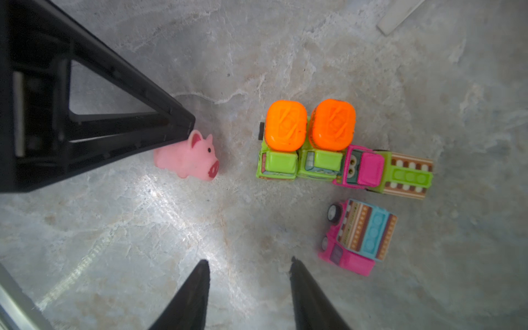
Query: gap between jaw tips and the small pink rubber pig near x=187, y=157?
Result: about 7.3 centimetres
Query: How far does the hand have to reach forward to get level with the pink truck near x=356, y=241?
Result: about 2.0 centimetres
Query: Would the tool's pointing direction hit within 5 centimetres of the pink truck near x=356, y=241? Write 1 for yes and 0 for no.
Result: 0
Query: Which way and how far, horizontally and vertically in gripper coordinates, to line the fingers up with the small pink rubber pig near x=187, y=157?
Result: left 3.9 centimetres / up 3.7 centimetres
